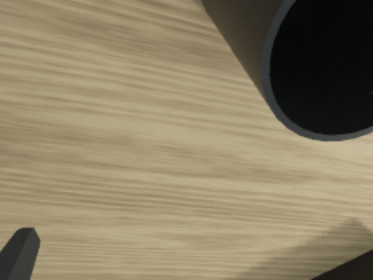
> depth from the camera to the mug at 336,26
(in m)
~0.220m
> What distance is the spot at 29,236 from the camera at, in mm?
~104mm
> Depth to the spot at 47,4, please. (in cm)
~22.7cm
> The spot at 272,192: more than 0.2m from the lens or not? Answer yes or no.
yes
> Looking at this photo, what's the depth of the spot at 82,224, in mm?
~311mm
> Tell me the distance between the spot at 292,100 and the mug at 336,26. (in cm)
~6.2cm
